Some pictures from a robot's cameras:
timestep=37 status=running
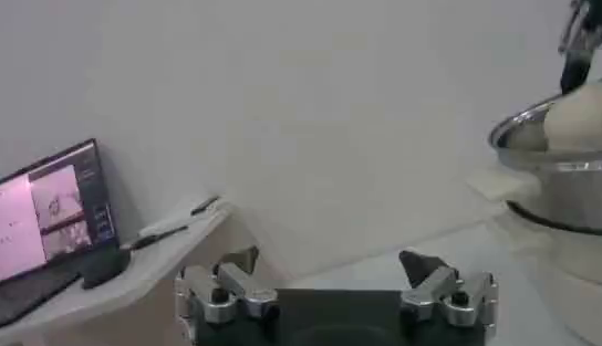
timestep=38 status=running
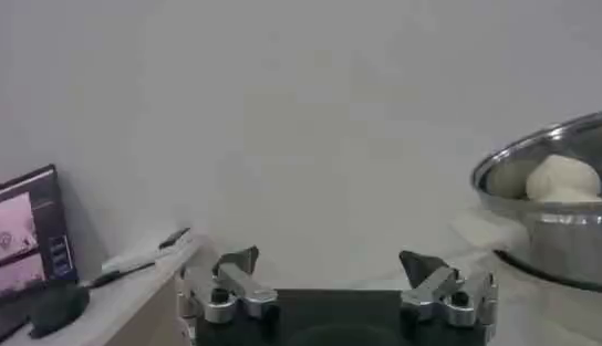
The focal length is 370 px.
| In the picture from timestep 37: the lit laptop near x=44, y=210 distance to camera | 857 mm |
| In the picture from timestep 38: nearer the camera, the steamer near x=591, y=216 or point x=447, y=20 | The steamer near x=591, y=216 |
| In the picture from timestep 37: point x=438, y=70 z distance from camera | 649 mm |
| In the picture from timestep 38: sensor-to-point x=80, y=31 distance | 733 mm |
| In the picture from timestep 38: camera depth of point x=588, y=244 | 265 mm |
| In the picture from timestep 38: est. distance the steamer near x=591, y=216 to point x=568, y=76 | 459 mm |
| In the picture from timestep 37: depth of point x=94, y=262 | 597 mm |
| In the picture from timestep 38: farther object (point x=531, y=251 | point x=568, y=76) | Point x=568, y=76 |
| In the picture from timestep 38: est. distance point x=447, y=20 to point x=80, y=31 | 705 mm |
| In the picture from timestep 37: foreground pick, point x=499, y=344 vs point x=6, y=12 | Point x=499, y=344 |
